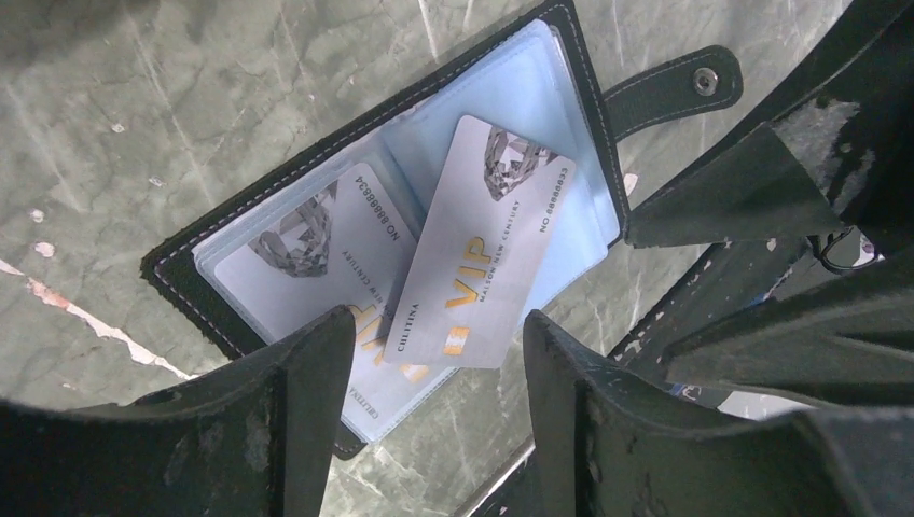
The pocketed credit card at (506, 177) — how long is it in cm? around 8.5 cm
